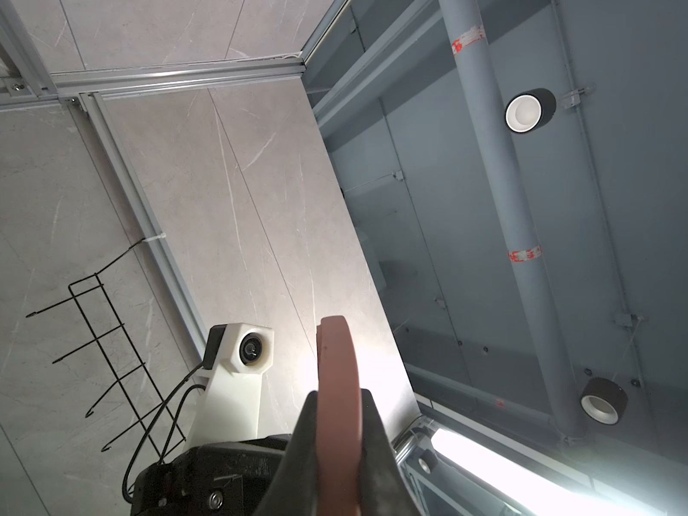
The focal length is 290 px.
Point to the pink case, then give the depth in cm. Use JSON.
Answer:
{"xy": [336, 401], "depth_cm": 7.5}

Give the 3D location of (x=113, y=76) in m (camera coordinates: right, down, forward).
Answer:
(-0.431, -0.317, 0.519)

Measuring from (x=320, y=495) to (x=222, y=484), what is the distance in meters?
0.118

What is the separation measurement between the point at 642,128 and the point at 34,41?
2.620 metres

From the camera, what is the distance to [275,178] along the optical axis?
28.23 inches

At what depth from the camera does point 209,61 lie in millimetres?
607

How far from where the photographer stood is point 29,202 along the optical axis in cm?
47.9

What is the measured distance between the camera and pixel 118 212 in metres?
0.544

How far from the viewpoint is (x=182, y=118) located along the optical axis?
0.608 metres

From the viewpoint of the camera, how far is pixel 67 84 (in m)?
0.482

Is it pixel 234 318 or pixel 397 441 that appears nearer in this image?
pixel 234 318

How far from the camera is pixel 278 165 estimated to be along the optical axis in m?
0.722

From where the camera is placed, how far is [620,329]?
2214mm

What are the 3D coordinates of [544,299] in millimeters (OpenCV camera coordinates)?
(1152, 221, 1688)

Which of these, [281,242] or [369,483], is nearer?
[369,483]

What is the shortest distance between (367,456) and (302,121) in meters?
0.804

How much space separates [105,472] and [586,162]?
8.943 feet

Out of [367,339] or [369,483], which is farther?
[367,339]
